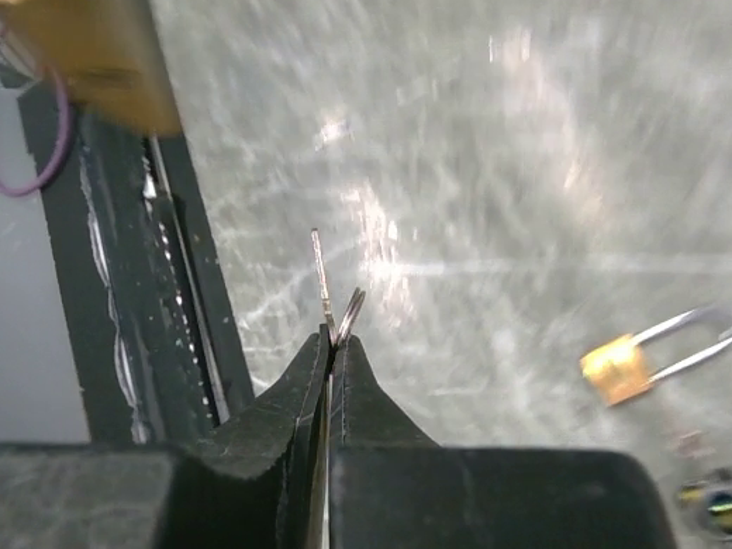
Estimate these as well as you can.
the brass padlock width, estimated	2.5 centimeters
est. length of the brass padlock	7.9 centimeters
